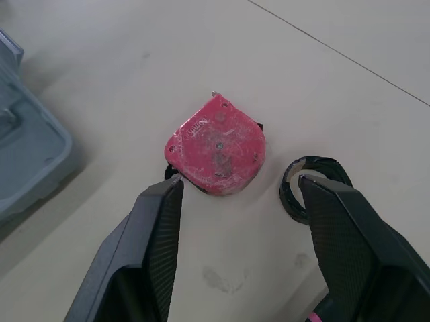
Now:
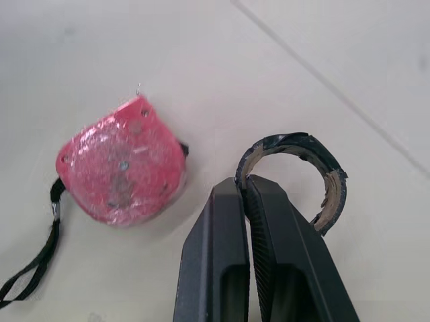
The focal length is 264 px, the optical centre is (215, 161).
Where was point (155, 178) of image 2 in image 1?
[246, 151]
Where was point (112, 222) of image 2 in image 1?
[223, 187]
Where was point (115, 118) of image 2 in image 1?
[203, 112]
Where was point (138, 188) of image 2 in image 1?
[235, 159]
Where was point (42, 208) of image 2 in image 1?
hidden
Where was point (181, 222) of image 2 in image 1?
[270, 184]
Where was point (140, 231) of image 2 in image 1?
[240, 195]
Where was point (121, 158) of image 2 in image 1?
[215, 141]
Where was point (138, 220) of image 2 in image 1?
[240, 184]
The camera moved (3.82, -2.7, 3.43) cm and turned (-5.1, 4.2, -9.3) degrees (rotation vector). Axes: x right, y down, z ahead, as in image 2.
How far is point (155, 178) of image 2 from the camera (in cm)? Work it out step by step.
Same point in image 1: (246, 151)
Lens distortion: small
With the camera's turn undone = (246, 151) rotated by (5.1, -4.2, 9.3) degrees = (230, 131)
Parallax in x = 230 − 155 = 75 px
Pixels from centre = 230 − 215 = 15 px
Depth = (focal length × move right − pixels from centre × move ahead) ÷ parallax = (264 × 3.82 − 15 × 3.43) ÷ 75 = (1008.48 − 51.45) ÷ 75 = 957.03 ÷ 75 = 12.8 cm
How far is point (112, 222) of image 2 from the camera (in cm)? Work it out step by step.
Same point in image 1: (223, 187)
Lens distortion: small
With the camera's turn undone = (223, 187) rotated by (5.1, -4.2, 9.3) degrees = (201, 163)
Parallax in x = 201 − 112 = 89 px
Pixels from centre = 201 − 215 = -14 px
Depth = (focal length × move right − pixels from centre × move ahead) ÷ parallax = (264 × 3.82 − (-14) × 3.43) ÷ 89 = (1008.48 − (-48.02)) ÷ 89 = 1056.5 ÷ 89 = 11.9 cm
